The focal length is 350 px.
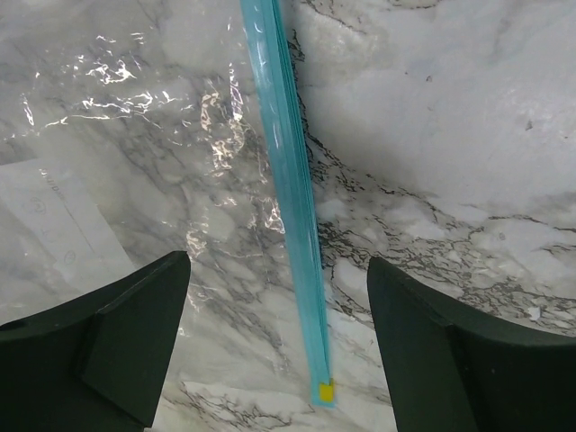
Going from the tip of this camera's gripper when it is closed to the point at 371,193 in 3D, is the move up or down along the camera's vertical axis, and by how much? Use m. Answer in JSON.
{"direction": "up", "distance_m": 0.031}

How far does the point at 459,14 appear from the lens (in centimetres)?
13.1

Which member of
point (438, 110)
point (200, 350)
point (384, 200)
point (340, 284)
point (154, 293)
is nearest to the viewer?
point (154, 293)

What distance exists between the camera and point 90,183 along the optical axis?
0.220 meters

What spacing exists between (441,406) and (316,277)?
0.113 meters

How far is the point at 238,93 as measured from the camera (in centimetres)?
16.9

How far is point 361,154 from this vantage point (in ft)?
0.539

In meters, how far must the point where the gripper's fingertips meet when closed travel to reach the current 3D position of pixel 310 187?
0.047

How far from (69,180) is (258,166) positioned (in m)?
0.098

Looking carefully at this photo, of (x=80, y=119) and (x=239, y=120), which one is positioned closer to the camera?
(x=239, y=120)

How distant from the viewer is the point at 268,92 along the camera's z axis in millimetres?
142

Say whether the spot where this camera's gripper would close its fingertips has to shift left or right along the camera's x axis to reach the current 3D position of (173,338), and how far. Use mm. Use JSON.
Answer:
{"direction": "left", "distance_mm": 37}

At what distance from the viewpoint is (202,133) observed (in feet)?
0.600

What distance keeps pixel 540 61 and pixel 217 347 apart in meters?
0.242

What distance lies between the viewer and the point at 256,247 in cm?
20.4

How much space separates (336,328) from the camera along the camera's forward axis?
0.697 ft

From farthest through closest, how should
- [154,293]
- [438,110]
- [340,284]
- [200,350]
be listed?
[200,350] > [340,284] > [438,110] > [154,293]

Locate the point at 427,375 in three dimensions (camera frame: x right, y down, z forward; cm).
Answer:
(3.2, 3.7, 8.2)

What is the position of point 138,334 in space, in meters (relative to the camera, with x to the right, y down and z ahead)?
(-0.043, 0.032, 0.100)

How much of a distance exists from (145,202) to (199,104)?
2.89 inches

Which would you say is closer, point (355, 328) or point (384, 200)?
point (384, 200)

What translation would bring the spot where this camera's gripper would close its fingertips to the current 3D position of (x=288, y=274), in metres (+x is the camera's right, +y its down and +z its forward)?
(0.005, 0.012, 0.056)

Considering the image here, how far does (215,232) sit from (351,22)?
0.424ft

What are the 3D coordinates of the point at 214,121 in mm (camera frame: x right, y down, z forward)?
(-38, -50, 178)

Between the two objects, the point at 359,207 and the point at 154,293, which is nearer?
the point at 154,293

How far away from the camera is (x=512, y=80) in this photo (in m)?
0.135

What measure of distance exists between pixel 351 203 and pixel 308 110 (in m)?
0.050
